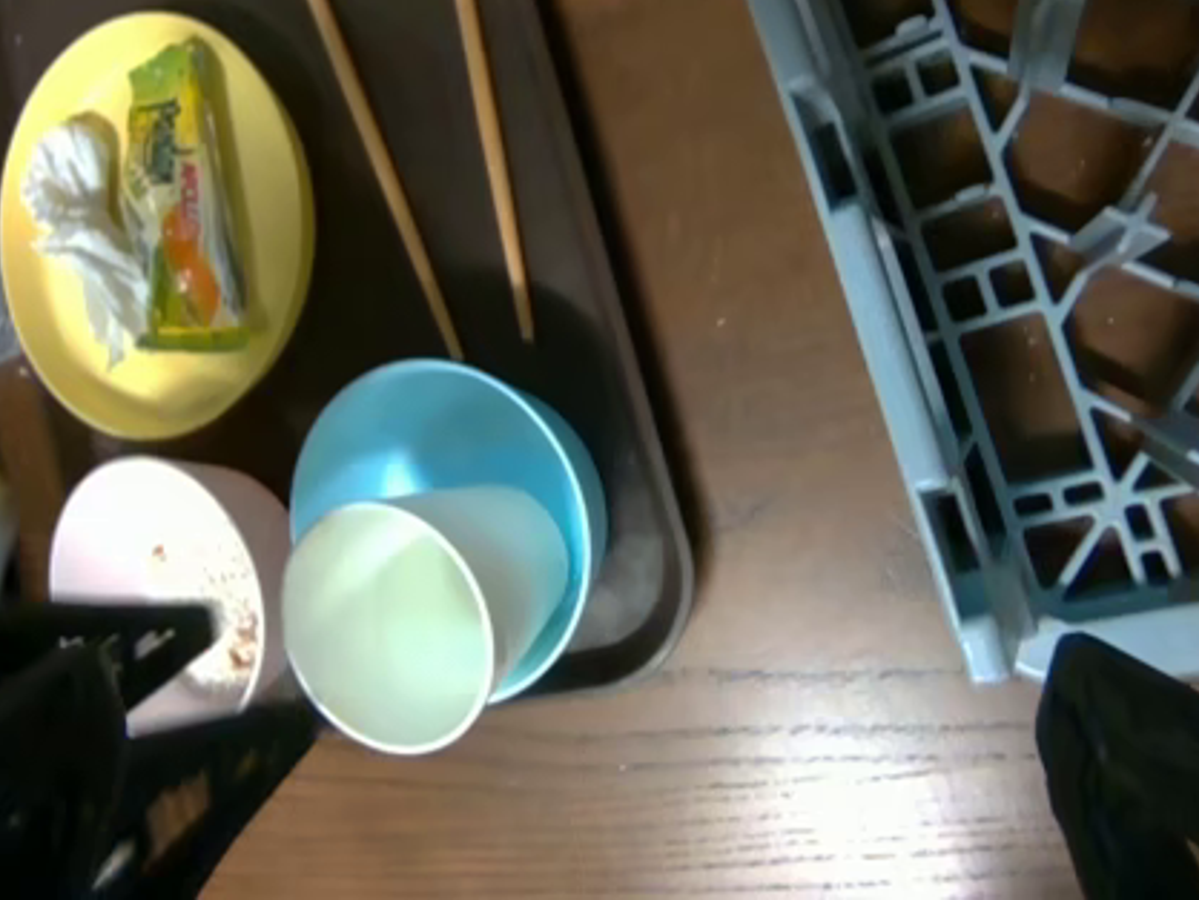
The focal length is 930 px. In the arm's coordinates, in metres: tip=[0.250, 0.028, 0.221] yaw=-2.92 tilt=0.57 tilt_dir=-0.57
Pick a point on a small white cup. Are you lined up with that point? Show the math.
Small white cup: pixel (428, 574)
Spot straight below the gripper: (857, 468)
Error right in the picture ≈ -0.129 m
Error up in the picture ≈ -0.037 m
Picture right, in the arm's axes = (cos(yaw), sin(yaw)) = (cos(-2.92), sin(-2.92)) = (-0.976, -0.220)
Picture up, in the arm's axes = (-sin(yaw), cos(yaw)) = (0.220, -0.976)
Move = error right × picture right + error up × picture up = -0.129 × (-0.976, -0.220) + (-0.037) × (0.220, -0.976) = (0.118, 0.064) m
Target = tip + move = (0.250, 0.028) + (0.118, 0.064) = (0.368, 0.092) m
Distance to move = √(0.118² + 0.064²) = 0.134 m
Lined up (within 0.02 m)? 0.134 ≥ 0.02, so no
